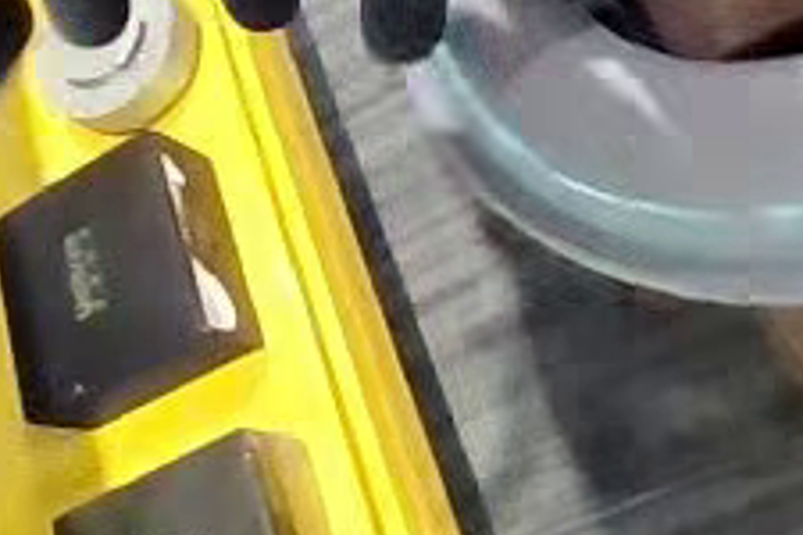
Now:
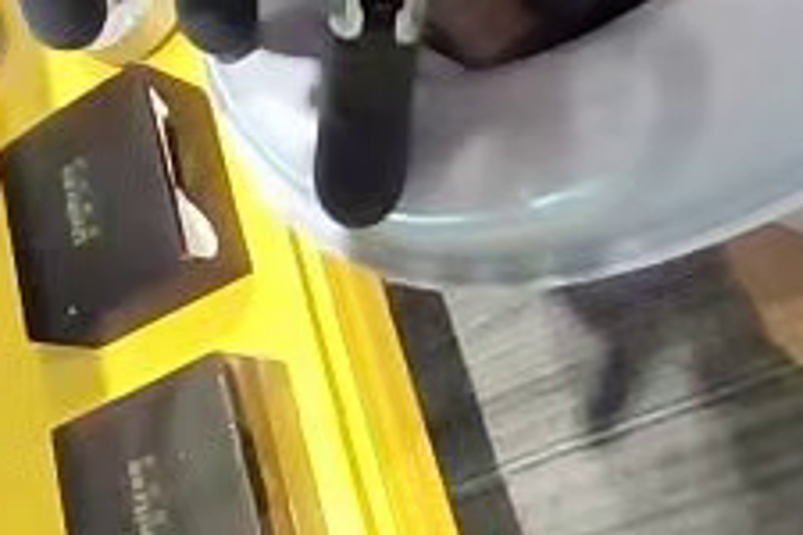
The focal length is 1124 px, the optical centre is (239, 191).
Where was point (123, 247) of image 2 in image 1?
[132, 320]
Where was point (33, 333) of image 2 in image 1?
[32, 414]
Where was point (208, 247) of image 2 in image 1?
[226, 319]
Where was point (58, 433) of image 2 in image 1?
[61, 522]
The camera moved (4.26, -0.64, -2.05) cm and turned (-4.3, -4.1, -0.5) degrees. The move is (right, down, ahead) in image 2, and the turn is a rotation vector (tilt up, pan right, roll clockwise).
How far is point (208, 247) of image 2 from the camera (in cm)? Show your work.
Match in image 1: (226, 319)
Lens distortion: small
Corrected for the turn = (226, 319) rotated by (4.3, 4.1, 0.5) degrees = (306, 234)
Shift in x = 306 − 208 = 98 px
Pixels from centre = 306 − 239 = 67 px
Depth = (focal length × move right − pixels from centre × move ahead) / shift = (1124 × 4.26 − 67 × (-2.05)) / 98 = (4788.24 − (-137.35)) / 98 = 4925.59 / 98 = 50.3 cm
